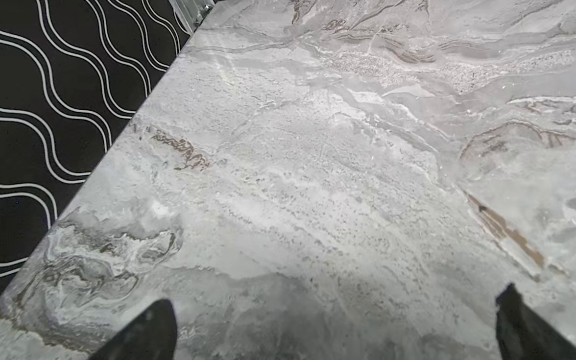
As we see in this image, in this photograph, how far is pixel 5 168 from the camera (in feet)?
0.983

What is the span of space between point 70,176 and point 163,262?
192mm

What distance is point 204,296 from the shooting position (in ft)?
0.635

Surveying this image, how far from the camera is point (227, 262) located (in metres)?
0.200

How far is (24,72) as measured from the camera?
30.5cm

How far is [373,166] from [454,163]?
0.160 feet

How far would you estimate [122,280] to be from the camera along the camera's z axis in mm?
217

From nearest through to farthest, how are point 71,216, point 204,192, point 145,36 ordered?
point 204,192, point 71,216, point 145,36

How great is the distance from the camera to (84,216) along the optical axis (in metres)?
0.259

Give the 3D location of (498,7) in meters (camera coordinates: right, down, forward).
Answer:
(0.187, -0.142, 0.251)

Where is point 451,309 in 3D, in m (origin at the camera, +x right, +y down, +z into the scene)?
(0.074, 0.054, 0.148)

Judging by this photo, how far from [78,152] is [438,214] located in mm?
335

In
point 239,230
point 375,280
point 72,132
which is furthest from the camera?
point 72,132

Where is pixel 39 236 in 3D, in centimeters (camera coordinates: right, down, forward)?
(-20.6, 4.1, 32.5)

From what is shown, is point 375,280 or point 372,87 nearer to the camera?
point 375,280

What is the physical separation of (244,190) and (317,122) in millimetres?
69

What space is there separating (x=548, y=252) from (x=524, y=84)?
115 millimetres

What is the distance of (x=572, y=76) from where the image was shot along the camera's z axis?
7.45 inches

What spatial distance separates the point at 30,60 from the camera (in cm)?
30.7

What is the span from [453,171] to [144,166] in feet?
0.729

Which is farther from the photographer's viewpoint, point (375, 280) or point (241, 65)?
point (241, 65)

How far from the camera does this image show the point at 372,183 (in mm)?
197

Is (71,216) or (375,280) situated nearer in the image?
(375,280)
